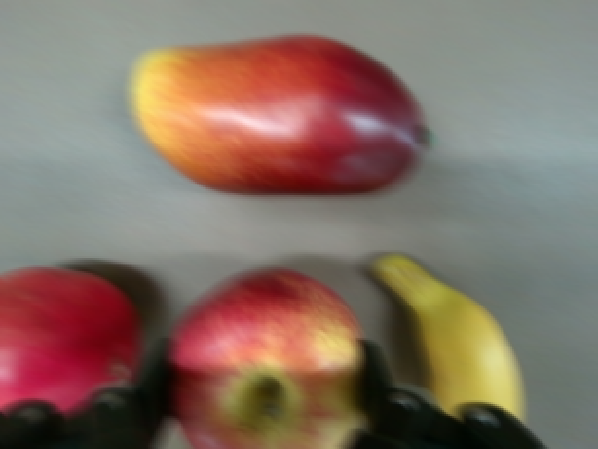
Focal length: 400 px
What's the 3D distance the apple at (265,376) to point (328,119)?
92 millimetres.
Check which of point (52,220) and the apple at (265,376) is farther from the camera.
Point (52,220).
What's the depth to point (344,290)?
211 millimetres.
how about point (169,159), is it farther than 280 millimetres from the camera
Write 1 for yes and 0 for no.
0
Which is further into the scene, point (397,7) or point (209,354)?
Point (397,7).
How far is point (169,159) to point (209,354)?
81 millimetres.
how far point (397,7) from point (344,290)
143 millimetres.
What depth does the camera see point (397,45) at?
194 millimetres.
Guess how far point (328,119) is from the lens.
143 millimetres.
